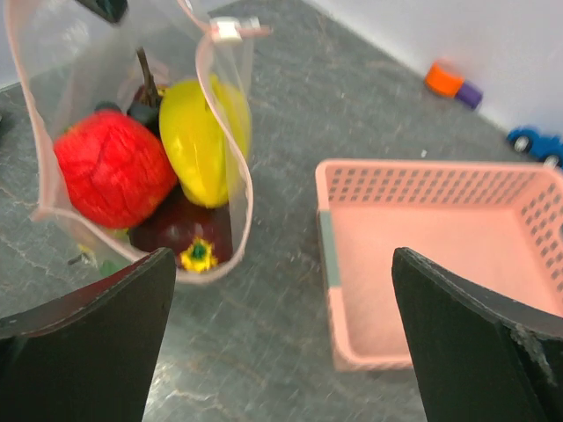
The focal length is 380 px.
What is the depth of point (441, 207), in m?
0.487
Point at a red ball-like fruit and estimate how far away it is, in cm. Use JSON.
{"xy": [114, 164], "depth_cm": 20.6}
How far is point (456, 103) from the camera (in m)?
0.625
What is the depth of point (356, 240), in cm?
45.3
